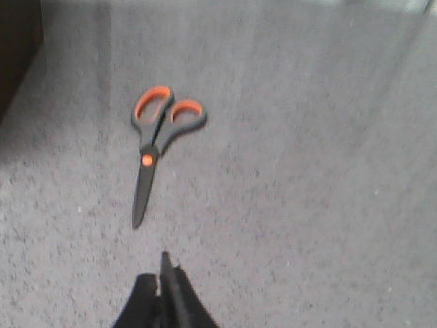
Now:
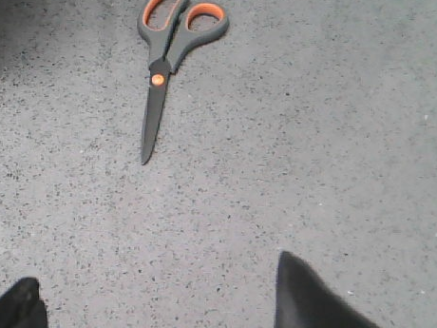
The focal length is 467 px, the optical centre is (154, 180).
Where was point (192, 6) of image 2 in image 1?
[176, 103]
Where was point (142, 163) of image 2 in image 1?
[133, 227]
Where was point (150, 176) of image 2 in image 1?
[140, 238]
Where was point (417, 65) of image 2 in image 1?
[367, 150]
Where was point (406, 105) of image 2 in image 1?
[358, 182]
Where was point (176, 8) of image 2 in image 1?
[162, 104]
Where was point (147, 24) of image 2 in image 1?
[139, 117]
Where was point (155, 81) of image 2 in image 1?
[145, 161]
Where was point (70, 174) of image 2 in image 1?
[71, 237]
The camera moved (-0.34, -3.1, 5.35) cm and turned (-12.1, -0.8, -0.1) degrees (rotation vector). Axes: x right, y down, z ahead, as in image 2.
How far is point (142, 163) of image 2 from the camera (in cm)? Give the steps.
Same point in image 1: (133, 227)
Lens distortion: small
Without the rotation = (133, 227) rotated by (12.1, 0.8, 0.1) degrees = (140, 128)
Disparity in y = 128 - 163 = -35 px
Pixels from centre = 128 - 180 = -52 px
Depth = (focal length × move down - pixels from centre × move ahead) / disparity = (467 × (-3.1) - (-52) × 5.35) / (-35) = (-1447.7 - (-278.2)) / (-35) = -1169.5 / (-35) = 33.4 cm
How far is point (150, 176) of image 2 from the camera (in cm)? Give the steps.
Same point in image 1: (140, 238)
Lens distortion: small
Without the rotation = (140, 238) rotated by (12.1, 0.8, 0.1) degrees = (147, 139)
Disparity in y = 139 - 176 = -37 px
Pixels from centre = 139 - 180 = -41 px
Depth = (focal length × move down - pixels from centre × move ahead) / disparity = (467 × (-3.1) - (-41) × 5.35) / (-37) = (-1447.7 - (-219.35)) / (-37) = -1228.35 / (-37) = 33.2 cm
